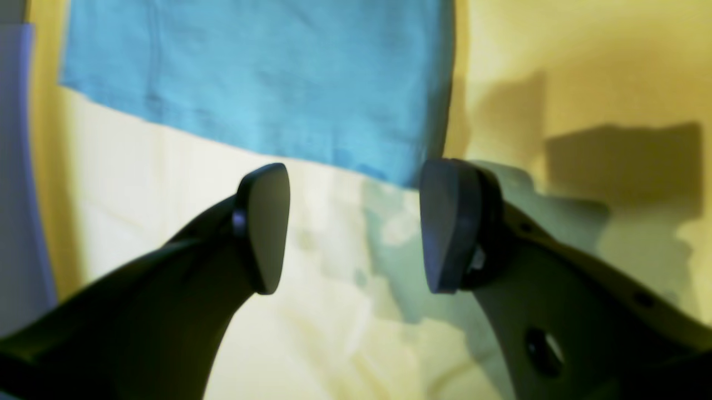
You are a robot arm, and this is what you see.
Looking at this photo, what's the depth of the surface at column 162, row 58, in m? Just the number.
0.221
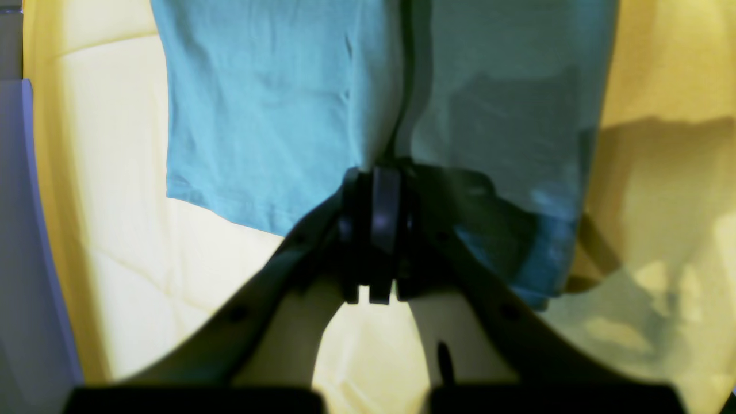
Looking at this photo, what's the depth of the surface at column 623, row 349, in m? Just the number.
0.127
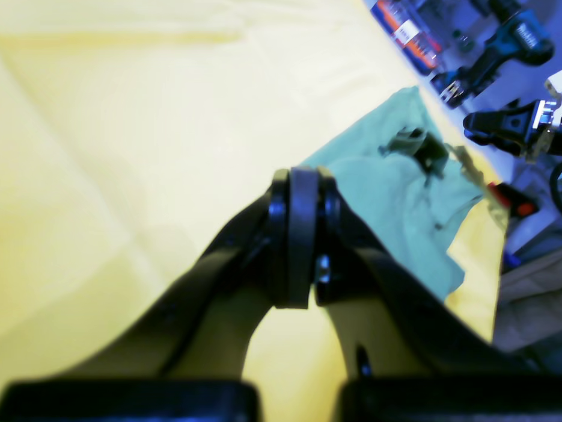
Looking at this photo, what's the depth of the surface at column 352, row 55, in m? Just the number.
0.484
